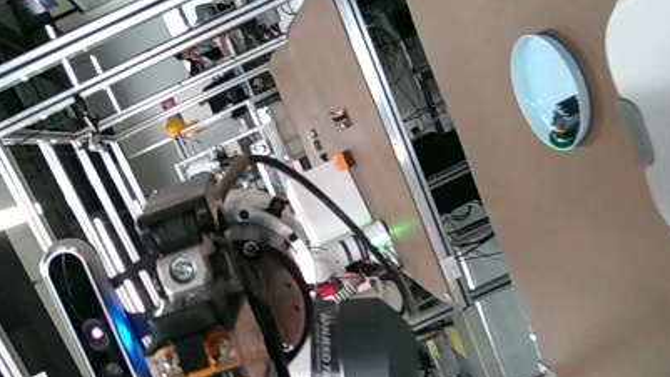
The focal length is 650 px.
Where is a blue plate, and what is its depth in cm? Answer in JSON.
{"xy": [552, 94], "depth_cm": 95.7}
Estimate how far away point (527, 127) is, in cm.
111.5
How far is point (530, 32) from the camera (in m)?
0.969
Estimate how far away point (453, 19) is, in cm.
120.8
